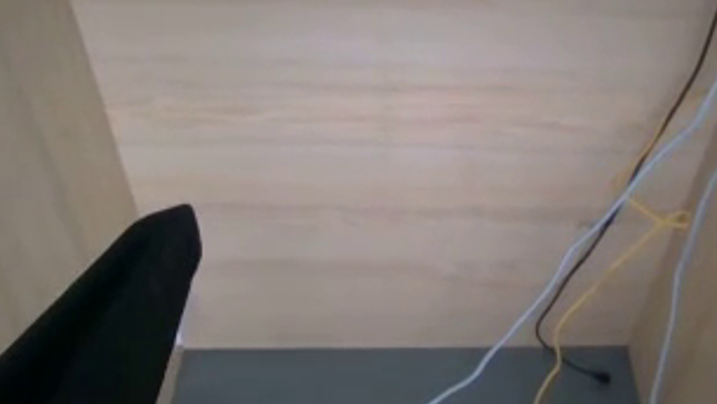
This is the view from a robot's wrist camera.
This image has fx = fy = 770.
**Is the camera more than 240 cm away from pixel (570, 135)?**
no

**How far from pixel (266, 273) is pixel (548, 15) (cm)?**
approx. 56.8 cm

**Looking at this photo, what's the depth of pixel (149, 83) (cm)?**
approx. 98.4 cm

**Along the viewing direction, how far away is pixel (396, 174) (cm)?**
approx. 107.0 cm

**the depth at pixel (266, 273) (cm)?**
approx. 120.9 cm

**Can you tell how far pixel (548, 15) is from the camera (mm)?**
approx. 900 mm

